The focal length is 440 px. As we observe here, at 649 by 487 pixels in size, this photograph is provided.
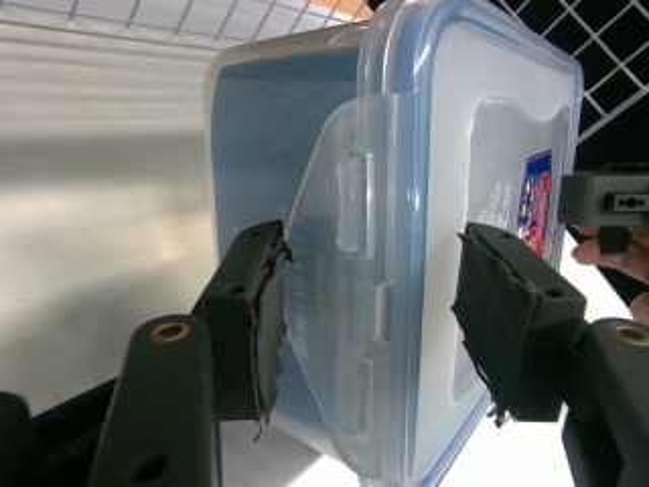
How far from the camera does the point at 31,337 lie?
0.383ft

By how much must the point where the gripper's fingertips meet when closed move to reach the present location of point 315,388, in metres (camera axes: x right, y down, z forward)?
(-0.014, 0.032, 0.006)

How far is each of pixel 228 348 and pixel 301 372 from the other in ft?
0.169

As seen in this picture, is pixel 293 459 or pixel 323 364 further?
pixel 293 459

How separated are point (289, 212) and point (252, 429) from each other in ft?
0.271

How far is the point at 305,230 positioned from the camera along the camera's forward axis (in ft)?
0.345

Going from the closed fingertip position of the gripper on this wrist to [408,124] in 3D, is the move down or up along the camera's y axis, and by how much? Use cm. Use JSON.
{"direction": "up", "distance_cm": 3.1}

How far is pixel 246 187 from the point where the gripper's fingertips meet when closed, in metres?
0.045

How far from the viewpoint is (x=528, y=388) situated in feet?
0.247

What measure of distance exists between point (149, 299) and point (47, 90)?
0.088m

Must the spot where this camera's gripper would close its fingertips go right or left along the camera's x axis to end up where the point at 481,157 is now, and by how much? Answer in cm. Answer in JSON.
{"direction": "right", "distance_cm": 3.6}

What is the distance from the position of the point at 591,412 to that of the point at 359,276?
0.160 ft

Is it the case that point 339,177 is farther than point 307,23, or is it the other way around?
point 307,23

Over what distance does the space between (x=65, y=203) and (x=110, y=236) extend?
17 mm

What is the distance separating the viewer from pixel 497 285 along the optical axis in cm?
8.5

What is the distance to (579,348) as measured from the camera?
69 millimetres

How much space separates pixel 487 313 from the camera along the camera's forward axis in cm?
8.9

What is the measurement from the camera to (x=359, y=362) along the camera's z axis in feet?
0.333

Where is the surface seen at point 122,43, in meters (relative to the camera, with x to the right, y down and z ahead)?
(-0.091, -0.090, 0.199)

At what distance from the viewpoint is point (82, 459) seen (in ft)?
0.201

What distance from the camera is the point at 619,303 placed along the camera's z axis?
17.73 inches

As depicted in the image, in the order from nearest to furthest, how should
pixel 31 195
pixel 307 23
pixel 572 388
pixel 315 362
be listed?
pixel 572 388 → pixel 315 362 → pixel 31 195 → pixel 307 23

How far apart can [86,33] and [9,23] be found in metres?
0.028

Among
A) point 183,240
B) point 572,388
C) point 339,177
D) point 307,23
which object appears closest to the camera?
point 572,388

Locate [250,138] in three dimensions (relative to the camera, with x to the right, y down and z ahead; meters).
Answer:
(-0.020, -0.029, 0.121)

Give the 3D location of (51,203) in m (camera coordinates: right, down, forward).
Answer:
(-0.086, -0.012, 0.140)
